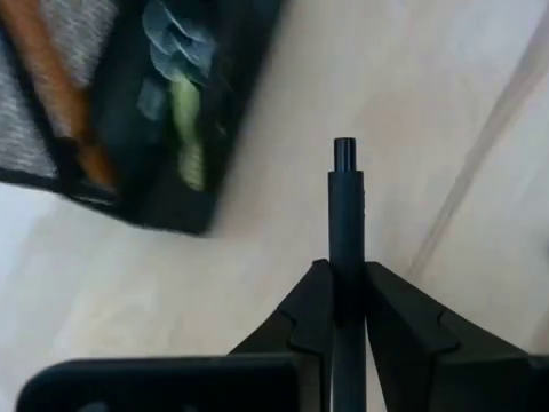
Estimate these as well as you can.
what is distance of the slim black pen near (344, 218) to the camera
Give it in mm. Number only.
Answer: 99
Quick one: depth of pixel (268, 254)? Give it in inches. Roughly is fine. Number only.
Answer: 6
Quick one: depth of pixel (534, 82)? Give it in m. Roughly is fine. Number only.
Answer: 0.12
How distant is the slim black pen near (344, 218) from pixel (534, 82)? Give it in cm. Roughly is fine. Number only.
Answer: 9
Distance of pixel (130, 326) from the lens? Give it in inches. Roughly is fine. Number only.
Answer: 7
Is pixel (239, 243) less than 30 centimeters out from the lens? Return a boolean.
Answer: True
